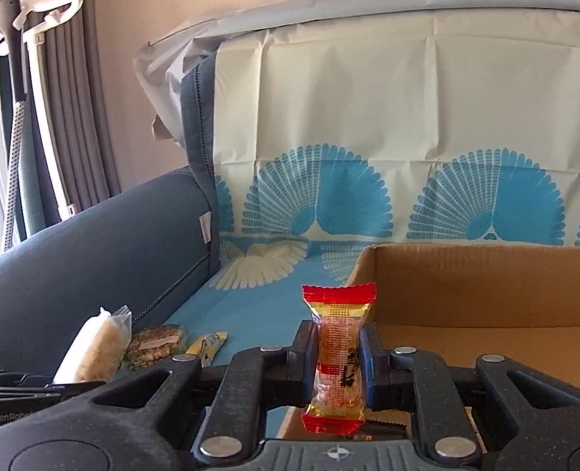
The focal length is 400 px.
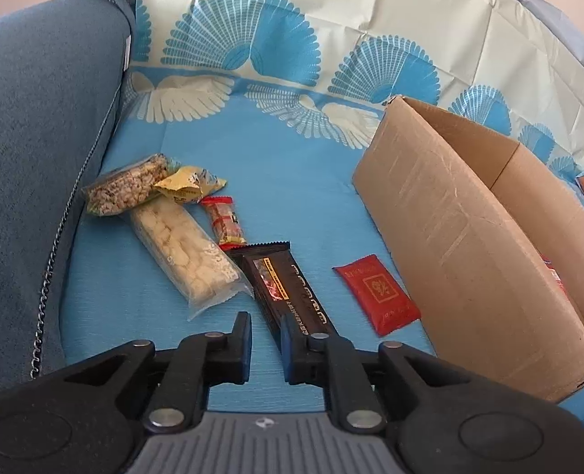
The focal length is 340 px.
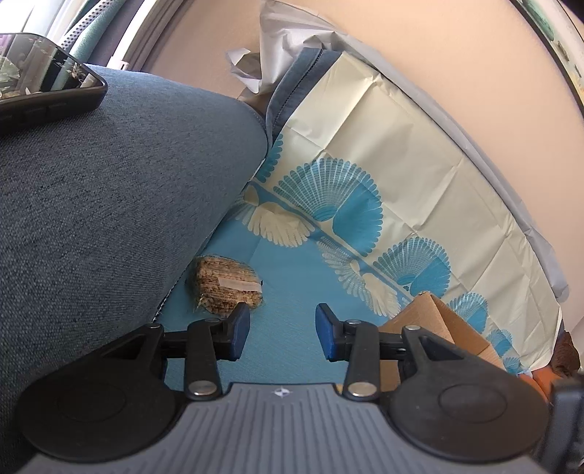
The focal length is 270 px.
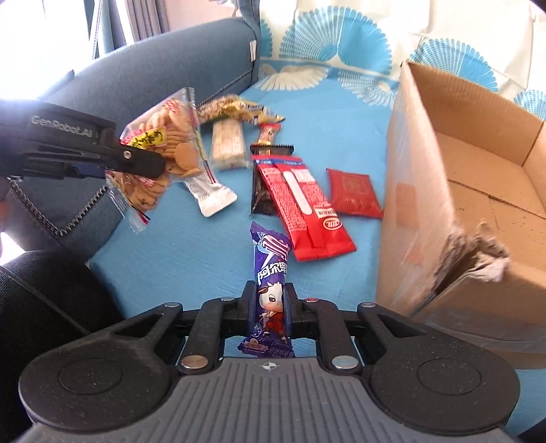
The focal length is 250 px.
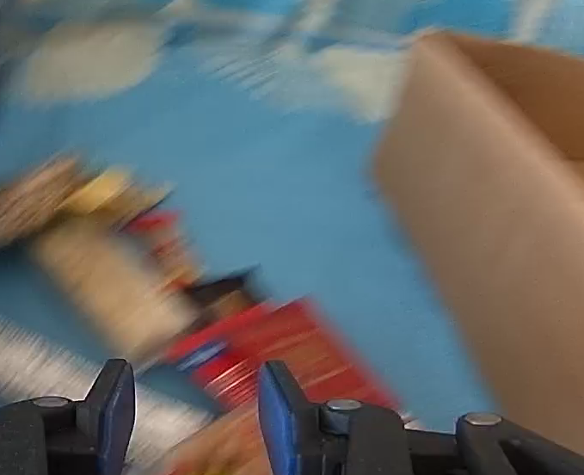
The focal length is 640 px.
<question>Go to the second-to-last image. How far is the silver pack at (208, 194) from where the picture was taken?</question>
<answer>The silver pack at (208, 194) sits 257mm from the camera.</answer>
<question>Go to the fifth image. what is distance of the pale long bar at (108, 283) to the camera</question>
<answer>Looking through the camera, the pale long bar at (108, 283) is about 289mm away.</answer>
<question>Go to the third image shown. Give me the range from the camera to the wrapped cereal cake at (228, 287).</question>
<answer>The camera depth at the wrapped cereal cake at (228, 287) is 288mm.</answer>
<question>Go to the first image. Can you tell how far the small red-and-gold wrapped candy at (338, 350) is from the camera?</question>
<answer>The range from the camera to the small red-and-gold wrapped candy at (338, 350) is 124mm.</answer>
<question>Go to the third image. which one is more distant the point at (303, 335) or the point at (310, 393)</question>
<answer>Checking the point at (303, 335) against the point at (310, 393), the farther from the camera turns out to be the point at (303, 335).</answer>
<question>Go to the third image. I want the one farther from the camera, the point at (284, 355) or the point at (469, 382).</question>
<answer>Depth comparison of the point at (284, 355) and the point at (469, 382): the farther is the point at (284, 355).</answer>
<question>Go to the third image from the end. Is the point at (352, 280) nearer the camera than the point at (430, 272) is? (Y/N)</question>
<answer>Y</answer>
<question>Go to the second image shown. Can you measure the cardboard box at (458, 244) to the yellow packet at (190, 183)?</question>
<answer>In the real scene, the cardboard box at (458, 244) and the yellow packet at (190, 183) are separated by 223mm, point to point.</answer>
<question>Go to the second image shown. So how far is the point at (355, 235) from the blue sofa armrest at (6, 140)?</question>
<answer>The blue sofa armrest at (6, 140) lies at a distance from the point at (355, 235) of about 321mm.</answer>
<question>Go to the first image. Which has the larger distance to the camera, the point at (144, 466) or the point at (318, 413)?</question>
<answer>Between the point at (144, 466) and the point at (318, 413), the one lying at greater depth is the point at (318, 413).</answer>
